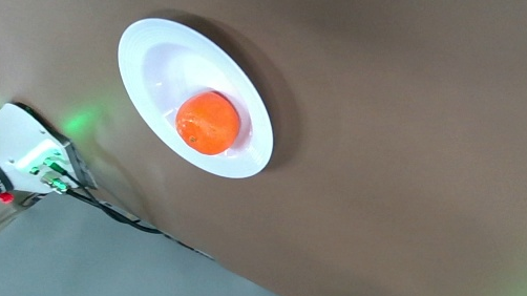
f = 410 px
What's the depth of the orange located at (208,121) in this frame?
46.2 centimeters.
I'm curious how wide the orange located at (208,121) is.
7.2 centimeters.
